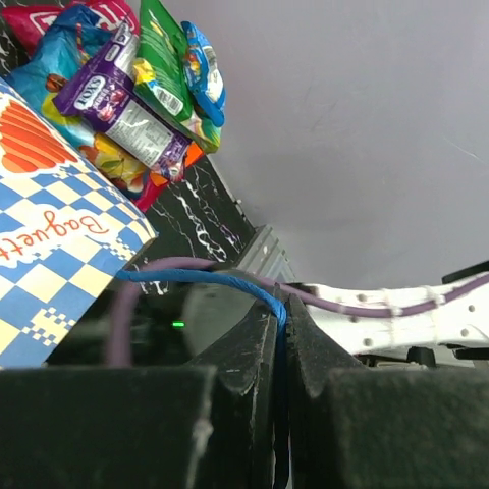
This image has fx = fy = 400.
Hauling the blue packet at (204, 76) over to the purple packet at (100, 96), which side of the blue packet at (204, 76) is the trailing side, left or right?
right
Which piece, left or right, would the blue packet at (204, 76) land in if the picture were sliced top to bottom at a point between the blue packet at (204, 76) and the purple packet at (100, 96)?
right
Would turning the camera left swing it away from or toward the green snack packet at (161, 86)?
toward
